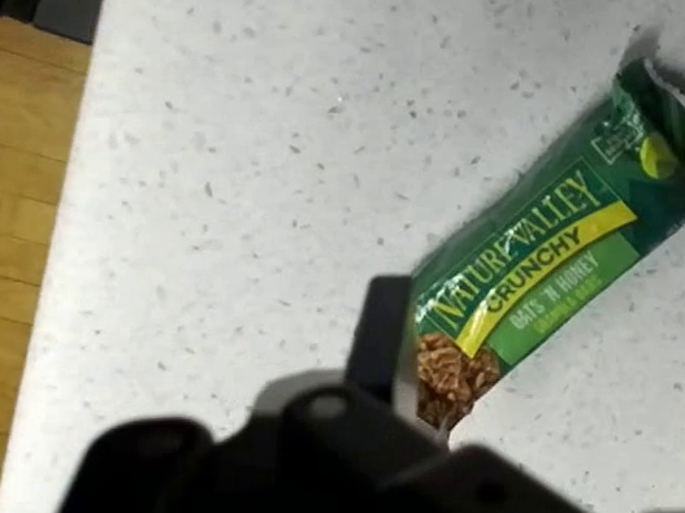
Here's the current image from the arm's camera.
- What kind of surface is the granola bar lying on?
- A white surface with grey speckles
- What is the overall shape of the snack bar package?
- A long, flat rectangle
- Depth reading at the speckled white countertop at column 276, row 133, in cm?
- 29 centimeters
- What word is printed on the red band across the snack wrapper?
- The band is yellow; it says "Crunchy"
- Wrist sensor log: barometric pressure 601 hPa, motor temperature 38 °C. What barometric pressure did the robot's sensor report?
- The sensor reported a barometric pressure of 601 hPa.
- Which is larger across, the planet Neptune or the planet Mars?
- Neptune
